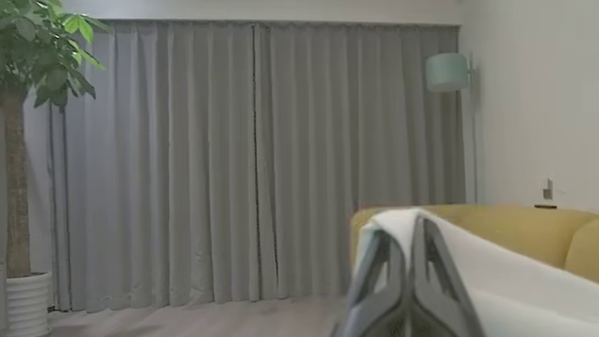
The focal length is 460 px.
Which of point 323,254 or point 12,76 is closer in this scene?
point 12,76

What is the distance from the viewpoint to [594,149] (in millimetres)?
1595

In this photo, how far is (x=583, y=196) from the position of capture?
1.669 metres

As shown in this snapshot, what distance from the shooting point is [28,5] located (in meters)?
2.817

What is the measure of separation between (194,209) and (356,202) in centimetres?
114.0

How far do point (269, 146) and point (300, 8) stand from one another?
1.029m

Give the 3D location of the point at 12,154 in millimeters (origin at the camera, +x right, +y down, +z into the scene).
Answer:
(-1512, -68, 2840)

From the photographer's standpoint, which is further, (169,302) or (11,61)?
(169,302)

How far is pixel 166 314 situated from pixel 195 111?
140.4cm

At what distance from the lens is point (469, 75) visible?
291.6 centimetres

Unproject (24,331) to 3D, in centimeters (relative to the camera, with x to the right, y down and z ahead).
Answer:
(-144.9, 88.1, 274.4)

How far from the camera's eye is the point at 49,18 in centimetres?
287.8

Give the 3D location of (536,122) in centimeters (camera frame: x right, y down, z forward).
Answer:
(116.4, -24.0, 212.9)

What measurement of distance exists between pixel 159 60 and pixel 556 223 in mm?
2969

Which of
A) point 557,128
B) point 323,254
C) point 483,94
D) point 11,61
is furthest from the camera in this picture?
point 323,254

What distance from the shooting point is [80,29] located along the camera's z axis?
296.1cm

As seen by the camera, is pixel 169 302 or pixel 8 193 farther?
pixel 169 302

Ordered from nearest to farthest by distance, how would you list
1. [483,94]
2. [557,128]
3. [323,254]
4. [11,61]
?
[557,128] → [11,61] → [483,94] → [323,254]

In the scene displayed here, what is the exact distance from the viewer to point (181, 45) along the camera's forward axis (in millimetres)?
3579

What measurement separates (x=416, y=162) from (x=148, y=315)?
210.7 cm

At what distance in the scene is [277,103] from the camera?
3521 mm

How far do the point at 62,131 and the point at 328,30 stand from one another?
1.973 m

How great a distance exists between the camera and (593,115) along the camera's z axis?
159.7 centimetres
